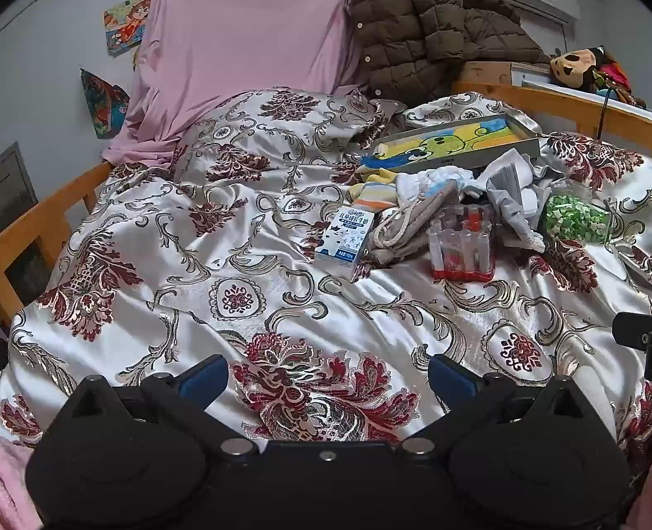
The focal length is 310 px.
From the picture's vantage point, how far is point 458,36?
65.4 cm

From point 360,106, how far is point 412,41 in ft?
1.082

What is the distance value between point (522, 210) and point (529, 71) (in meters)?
0.674

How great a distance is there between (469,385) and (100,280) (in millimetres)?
338

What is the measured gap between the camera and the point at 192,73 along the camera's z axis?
3.011 ft

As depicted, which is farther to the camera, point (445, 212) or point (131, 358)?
point (445, 212)

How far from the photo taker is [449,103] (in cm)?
72.5

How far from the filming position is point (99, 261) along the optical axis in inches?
11.17

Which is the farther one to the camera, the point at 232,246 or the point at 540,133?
the point at 540,133

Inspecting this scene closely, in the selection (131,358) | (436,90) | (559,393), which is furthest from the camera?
(436,90)

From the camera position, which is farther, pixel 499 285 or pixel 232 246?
pixel 232 246

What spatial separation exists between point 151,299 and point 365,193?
0.350 m

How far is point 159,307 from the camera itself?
26.9cm

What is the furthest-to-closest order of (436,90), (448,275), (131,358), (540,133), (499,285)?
1. (436,90)
2. (540,133)
3. (448,275)
4. (499,285)
5. (131,358)

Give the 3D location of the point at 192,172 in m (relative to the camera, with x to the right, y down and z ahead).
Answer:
(-0.334, -0.236, 0.703)

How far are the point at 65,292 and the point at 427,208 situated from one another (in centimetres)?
44.5

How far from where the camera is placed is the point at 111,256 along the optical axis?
30.9cm

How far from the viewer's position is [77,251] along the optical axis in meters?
0.344

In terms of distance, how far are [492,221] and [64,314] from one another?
0.488 metres

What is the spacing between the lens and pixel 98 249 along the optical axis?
30.2 centimetres

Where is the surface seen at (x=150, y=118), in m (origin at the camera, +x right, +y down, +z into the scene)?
(-0.549, -0.469, 0.783)

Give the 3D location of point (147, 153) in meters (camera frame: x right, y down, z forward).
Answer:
(-0.571, -0.364, 0.831)

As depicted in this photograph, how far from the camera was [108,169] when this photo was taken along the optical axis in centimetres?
76.4
